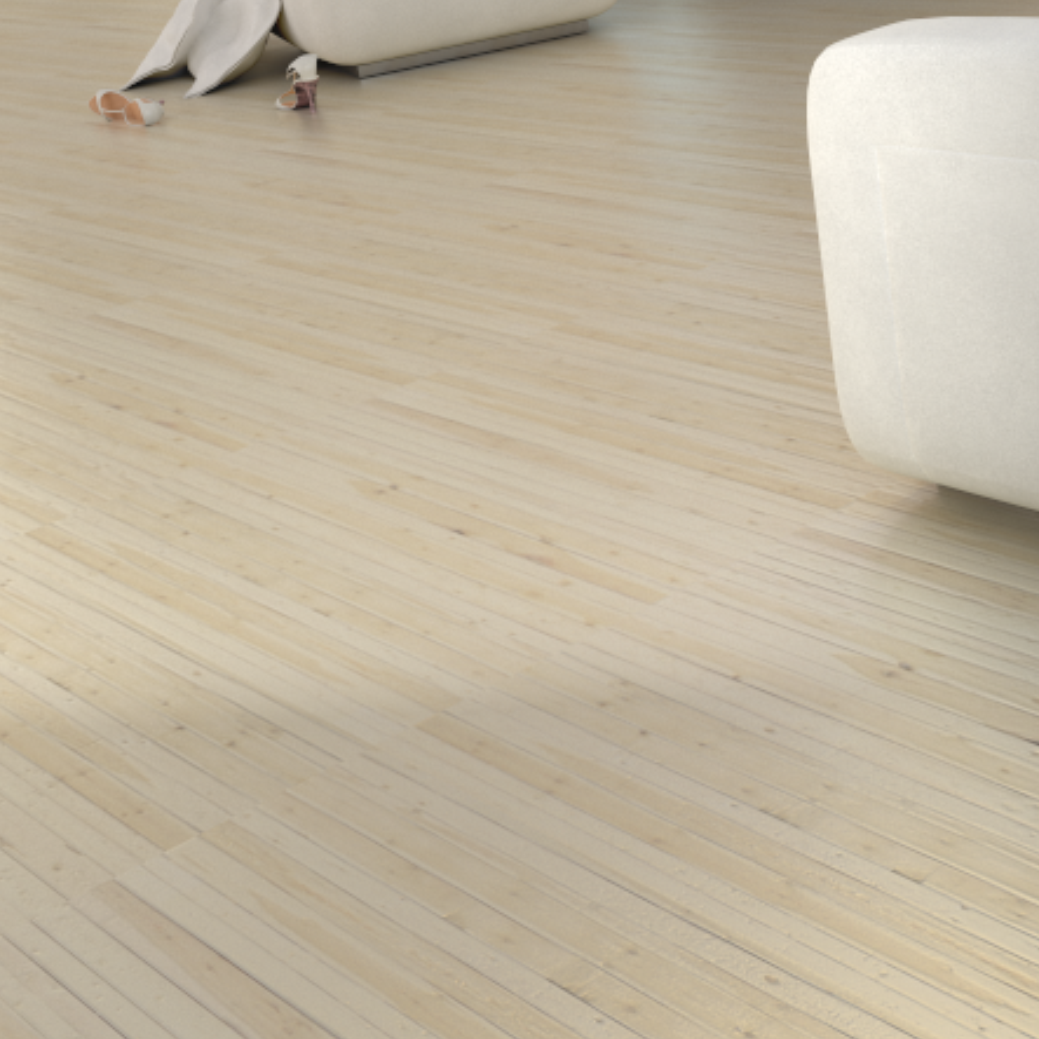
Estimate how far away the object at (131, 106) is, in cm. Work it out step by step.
Edges: (89, 103), (163, 116)
True size ≈ 19.8 cm
Apparent size = √((163 − 89)² + (116 − 103)²) = 75 px
Focal length ≈ 2080 px
Distance from the camera = focal length × true size / apparent size = 2080 × 19.8 / 75 = 549.1 cm
